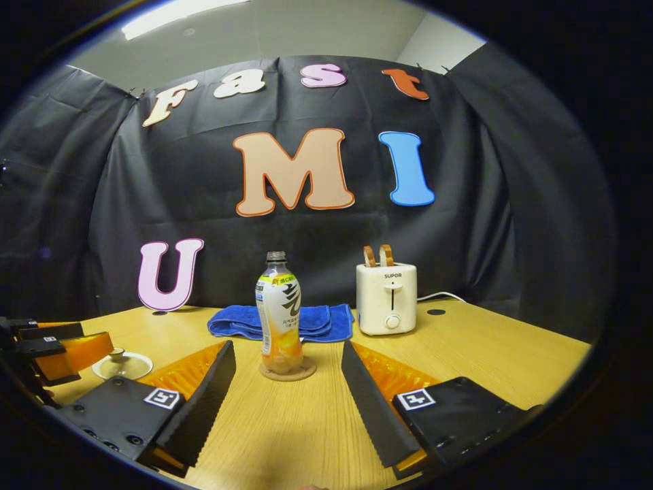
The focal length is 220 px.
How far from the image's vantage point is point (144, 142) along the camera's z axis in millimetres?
579

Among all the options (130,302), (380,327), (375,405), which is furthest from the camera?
(130,302)

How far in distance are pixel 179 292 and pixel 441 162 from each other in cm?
98.3

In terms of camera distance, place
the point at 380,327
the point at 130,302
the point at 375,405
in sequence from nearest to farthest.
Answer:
the point at 375,405 → the point at 380,327 → the point at 130,302

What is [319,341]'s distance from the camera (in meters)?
0.39

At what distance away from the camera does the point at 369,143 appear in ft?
2.04

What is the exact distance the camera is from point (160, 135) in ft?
1.94

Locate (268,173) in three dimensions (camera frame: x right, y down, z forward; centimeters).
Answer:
(-17.7, -25.6, 63.7)

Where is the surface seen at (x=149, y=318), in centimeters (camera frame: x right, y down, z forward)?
(-51.0, 24.7, 45.1)

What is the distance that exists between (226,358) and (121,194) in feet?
3.12

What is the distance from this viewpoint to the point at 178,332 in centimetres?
38.3

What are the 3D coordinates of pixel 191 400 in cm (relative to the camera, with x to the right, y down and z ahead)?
(-5.3, 7.5, 5.5)

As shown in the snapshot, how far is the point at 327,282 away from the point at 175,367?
0.57 metres

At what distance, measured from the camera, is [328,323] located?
0.46 metres

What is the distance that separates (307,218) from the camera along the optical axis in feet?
2.11

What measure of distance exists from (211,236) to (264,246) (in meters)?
0.18

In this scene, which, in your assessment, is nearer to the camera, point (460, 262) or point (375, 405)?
point (375, 405)

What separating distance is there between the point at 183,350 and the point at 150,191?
2.233ft

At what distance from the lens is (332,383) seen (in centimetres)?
24.8

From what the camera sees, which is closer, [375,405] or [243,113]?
[375,405]

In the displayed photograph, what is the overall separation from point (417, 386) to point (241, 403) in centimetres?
23.2

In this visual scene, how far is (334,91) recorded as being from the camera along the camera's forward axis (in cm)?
62.8
